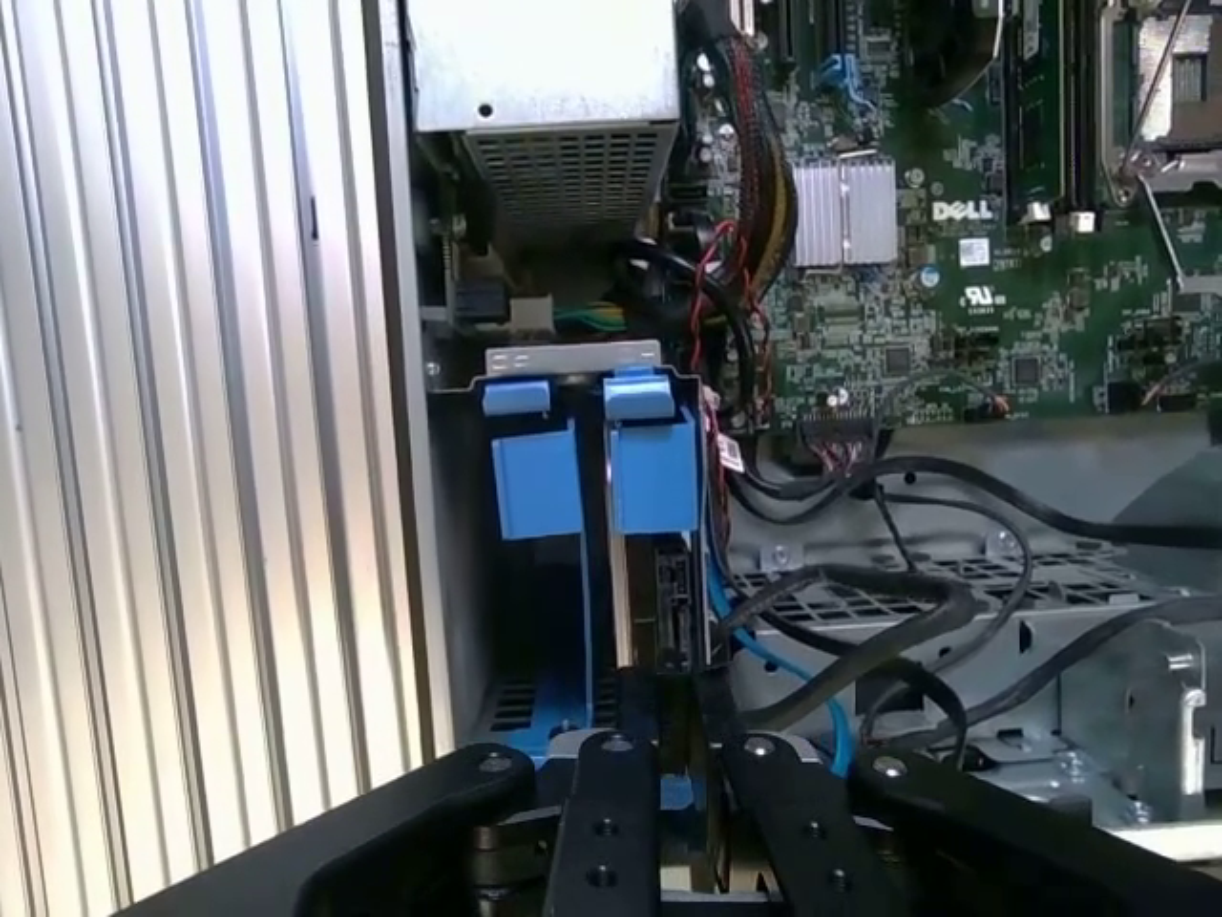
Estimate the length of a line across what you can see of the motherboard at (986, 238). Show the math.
Physical size: about 14.6 cm
Endpoints: (986, 46), (986, 419)
Size in pixels = 419 - 46 = 373 px
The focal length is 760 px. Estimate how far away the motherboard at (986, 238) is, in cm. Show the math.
Distance from the camera = focal length * physical size / size in pixels = 760 * 14.6 / 373 = 29.7 cm
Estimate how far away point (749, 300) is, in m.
0.27
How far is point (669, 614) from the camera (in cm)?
19.2
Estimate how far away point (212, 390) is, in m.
0.34
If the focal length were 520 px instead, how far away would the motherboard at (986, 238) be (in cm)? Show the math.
Distance from the camera = focal length * physical size / size in pixels = 520 * 14.6 / 373 = 20.4 cm
